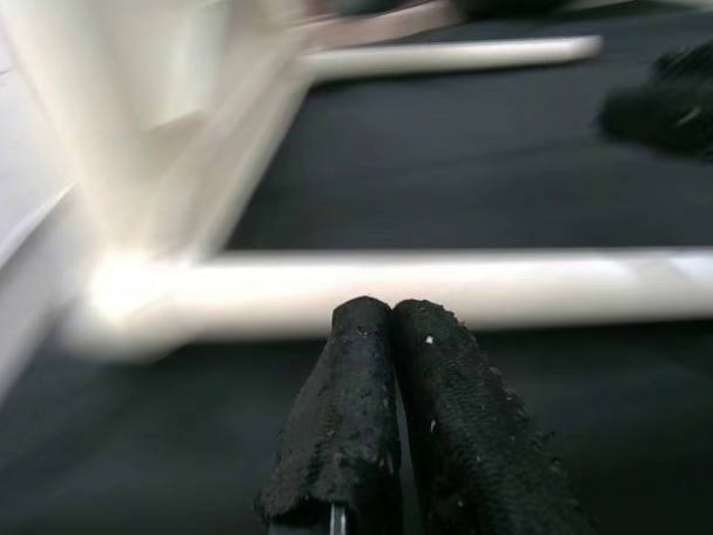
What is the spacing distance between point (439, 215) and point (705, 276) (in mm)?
160

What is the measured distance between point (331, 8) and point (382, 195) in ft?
2.135

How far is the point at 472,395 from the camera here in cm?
6.6

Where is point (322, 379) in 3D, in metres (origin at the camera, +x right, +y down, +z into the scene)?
(-0.005, 0.016, 0.071)

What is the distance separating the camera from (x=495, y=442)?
6.0 centimetres

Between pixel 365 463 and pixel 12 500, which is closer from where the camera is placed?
pixel 365 463

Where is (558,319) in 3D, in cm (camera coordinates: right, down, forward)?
(8.7, 2.2, 20.9)

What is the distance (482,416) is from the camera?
2.49 inches

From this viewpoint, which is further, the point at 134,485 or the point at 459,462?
the point at 134,485

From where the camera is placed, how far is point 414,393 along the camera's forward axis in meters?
0.074

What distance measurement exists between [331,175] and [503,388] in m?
0.335

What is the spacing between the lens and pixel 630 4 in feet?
2.800

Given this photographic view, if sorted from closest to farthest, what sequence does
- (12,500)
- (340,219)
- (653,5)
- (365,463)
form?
(365,463)
(12,500)
(340,219)
(653,5)

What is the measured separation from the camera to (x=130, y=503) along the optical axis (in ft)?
0.600

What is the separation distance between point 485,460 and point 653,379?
181mm

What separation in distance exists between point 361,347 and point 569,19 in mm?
936

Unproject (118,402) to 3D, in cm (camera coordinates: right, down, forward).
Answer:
(-10.5, 5.9, 21.3)

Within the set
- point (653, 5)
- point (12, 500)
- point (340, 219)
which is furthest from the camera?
point (653, 5)

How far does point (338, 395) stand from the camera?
0.066 metres

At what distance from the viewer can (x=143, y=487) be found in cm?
18.7

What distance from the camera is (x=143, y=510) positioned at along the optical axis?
0.181 meters

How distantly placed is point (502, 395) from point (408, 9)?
923 mm

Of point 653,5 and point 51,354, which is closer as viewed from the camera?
point 51,354
